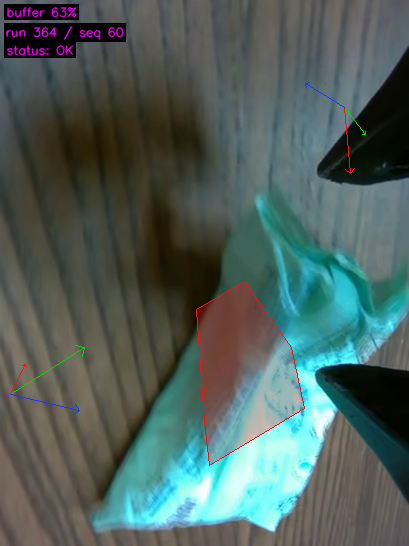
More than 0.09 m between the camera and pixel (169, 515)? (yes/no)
Yes

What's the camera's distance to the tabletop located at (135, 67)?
Along the camera's viewing axis, the tabletop located at (135, 67) is 0.102 m out.

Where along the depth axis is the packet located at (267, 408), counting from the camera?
The distance between the camera and the packet located at (267, 408) comes out to 0.120 m.

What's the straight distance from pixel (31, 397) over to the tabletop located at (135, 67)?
Pixel (31, 397) and the tabletop located at (135, 67) sit about 0.103 m from each other.

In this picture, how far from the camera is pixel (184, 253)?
The distance between the camera and pixel (184, 253) comes out to 0.121 m.

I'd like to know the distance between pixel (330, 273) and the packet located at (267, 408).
Measured point to point, pixel (330, 273) and the packet located at (267, 408) are 0.048 m apart.

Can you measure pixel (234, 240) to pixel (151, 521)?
Straight-line distance, pixel (234, 240) to pixel (151, 521): 0.098 m.

